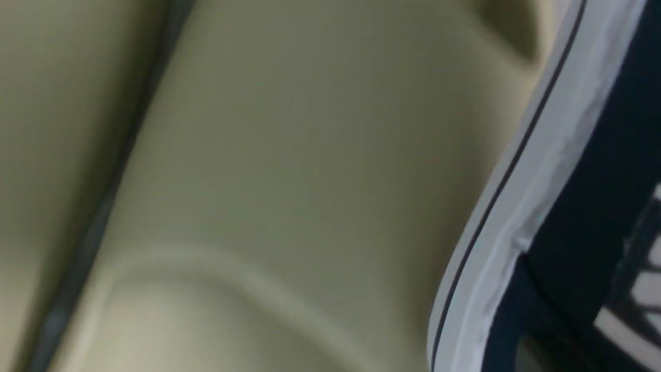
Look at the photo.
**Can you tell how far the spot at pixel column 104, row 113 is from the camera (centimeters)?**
That's 18.3 centimeters.

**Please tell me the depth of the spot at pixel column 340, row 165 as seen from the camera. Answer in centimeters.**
About 16.7 centimeters from the camera.

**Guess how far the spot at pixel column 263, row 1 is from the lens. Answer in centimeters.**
Close to 16.9 centimeters.

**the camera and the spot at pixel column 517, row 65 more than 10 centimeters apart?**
Yes

